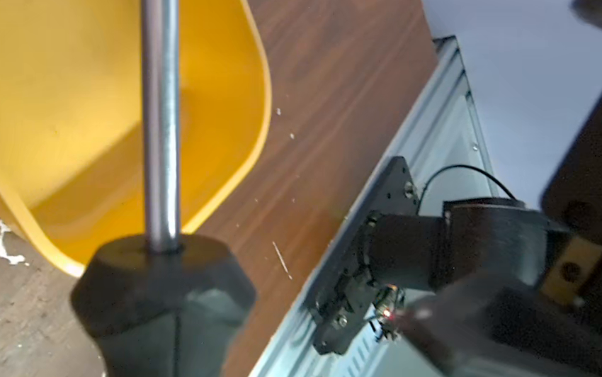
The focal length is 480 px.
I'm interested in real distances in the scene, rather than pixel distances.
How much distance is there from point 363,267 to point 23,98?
34.2 centimetres

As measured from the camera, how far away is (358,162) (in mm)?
496

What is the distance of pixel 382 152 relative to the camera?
533 millimetres

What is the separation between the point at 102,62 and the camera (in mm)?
252

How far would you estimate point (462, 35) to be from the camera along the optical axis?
2.154 feet

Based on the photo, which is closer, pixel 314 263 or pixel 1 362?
pixel 1 362

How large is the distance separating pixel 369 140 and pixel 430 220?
9.2 cm

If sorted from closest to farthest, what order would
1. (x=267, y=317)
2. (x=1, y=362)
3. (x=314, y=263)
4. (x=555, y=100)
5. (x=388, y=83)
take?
(x=1, y=362) < (x=267, y=317) < (x=314, y=263) < (x=388, y=83) < (x=555, y=100)

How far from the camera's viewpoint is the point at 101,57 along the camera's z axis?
0.823 feet

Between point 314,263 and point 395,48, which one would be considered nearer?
point 314,263

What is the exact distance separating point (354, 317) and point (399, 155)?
17.1cm

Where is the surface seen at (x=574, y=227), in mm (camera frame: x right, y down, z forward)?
(74, 10, 166)

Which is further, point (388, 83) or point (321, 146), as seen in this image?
point (388, 83)

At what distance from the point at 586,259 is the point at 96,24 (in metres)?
0.232

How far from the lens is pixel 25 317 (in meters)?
0.220

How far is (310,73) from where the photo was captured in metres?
0.431

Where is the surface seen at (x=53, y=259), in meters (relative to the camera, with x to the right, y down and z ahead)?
(-0.098, 0.028, 0.174)

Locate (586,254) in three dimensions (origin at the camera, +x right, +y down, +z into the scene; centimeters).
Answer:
(7.5, 1.7, 16.2)

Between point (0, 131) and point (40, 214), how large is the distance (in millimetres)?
45

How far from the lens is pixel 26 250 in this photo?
21.9 cm

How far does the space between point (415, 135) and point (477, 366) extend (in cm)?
49.9

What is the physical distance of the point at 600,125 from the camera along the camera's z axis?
16.3cm

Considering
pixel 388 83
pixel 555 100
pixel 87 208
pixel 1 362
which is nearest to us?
pixel 1 362
